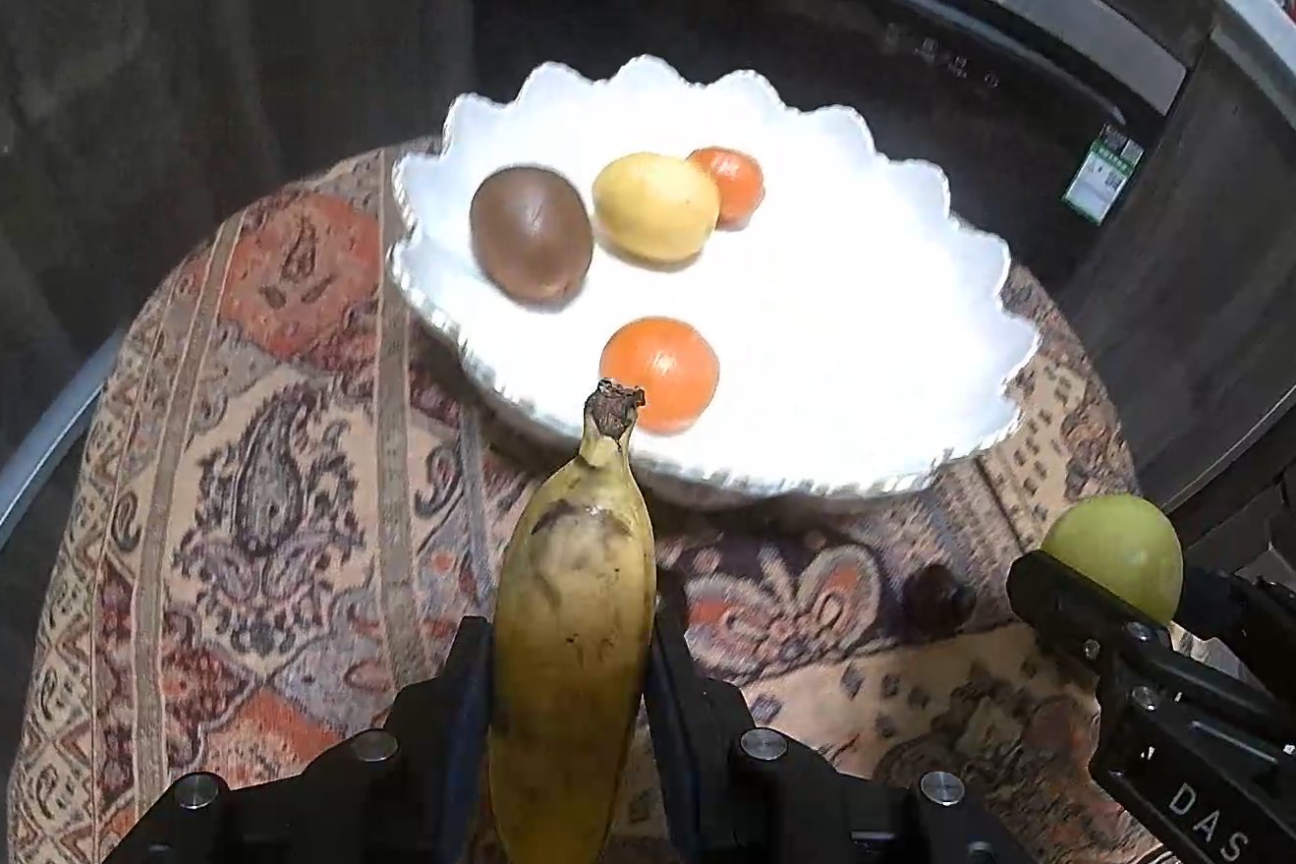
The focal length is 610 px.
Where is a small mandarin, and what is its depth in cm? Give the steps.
Location: (658, 354)
Endpoints: (627, 323), (698, 416)
Apparent span = √((698 - 627)² + (416 - 323)²) = 117 px
Actual span ≈ 4.3 cm
Distance = focal length · actual span / apparent span = 610 · 4.3 / 117 = 22.4 cm
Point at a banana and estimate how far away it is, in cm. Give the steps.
Location: (576, 590)
Endpoints: (494, 620), (648, 642)
Apparent span = √((648 - 494)² + (642 - 620)²) = 156 px
Actual span ≈ 2.8 cm
Distance = focal length · actual span / apparent span = 610 · 2.8 / 156 = 10.9 cm
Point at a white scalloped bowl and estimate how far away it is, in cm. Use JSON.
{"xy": [860, 332], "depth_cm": 27.1}
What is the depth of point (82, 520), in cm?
20.9
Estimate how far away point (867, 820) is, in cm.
6.4
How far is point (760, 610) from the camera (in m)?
0.21
